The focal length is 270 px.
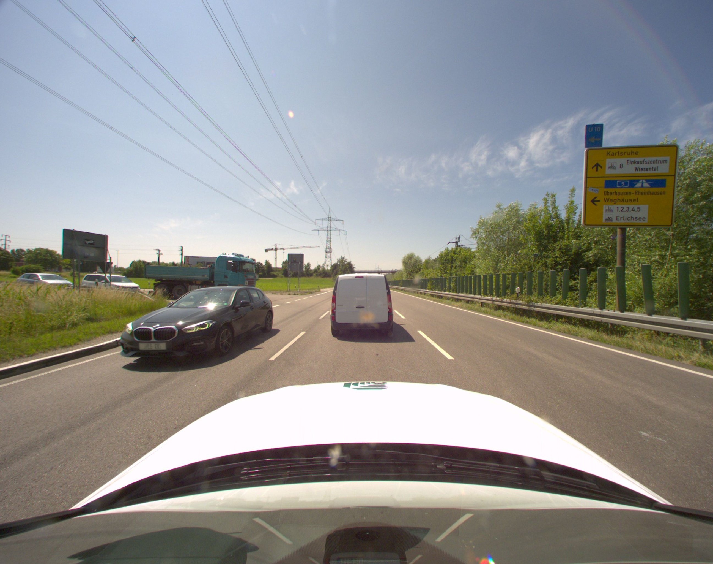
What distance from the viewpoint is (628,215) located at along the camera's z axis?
27.5ft

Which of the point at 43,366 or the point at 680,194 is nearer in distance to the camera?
the point at 43,366

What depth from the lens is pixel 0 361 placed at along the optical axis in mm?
4733

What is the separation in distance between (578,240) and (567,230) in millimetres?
646

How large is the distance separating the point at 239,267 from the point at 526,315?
57.7ft

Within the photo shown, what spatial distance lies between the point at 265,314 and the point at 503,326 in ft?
25.0

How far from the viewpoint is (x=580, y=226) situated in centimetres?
1050

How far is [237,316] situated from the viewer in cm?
651

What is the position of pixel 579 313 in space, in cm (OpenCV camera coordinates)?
(666, 99, 814)

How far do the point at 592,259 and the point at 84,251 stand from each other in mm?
25965

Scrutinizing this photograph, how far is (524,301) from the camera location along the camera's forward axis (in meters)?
10.6

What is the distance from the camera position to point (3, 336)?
624 centimetres

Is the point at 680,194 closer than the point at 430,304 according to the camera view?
Yes

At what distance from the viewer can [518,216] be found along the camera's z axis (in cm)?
1768

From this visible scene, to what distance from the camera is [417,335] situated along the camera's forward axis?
7.53m

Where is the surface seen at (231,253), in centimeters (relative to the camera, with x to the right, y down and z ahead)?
(-961, -196, 1977)

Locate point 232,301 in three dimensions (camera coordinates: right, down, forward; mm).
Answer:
(-4165, 655, 8612)

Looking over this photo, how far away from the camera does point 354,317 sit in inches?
282

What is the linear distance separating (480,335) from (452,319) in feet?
10.9

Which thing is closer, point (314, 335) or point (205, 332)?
point (205, 332)

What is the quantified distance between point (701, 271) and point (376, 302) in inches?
407

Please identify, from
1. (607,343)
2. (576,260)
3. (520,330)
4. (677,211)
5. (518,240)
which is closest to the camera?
(607,343)

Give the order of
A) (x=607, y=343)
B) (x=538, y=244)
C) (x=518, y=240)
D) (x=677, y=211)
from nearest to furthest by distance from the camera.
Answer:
(x=607, y=343) → (x=677, y=211) → (x=538, y=244) → (x=518, y=240)
